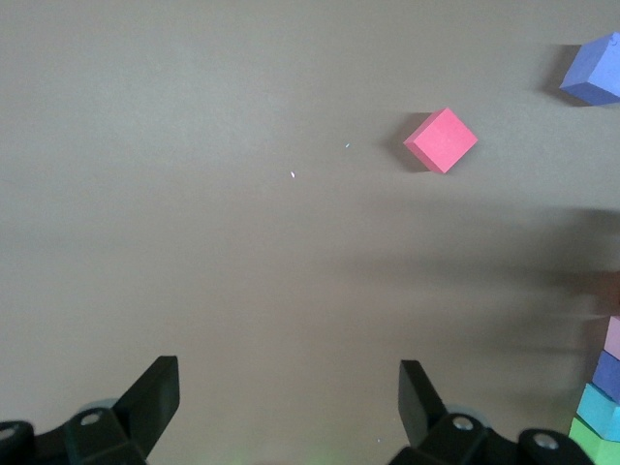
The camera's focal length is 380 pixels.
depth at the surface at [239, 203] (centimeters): 57
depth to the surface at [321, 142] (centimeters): 54
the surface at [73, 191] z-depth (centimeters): 57
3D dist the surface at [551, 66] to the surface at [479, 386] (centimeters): 50
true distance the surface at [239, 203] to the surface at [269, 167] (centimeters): 7
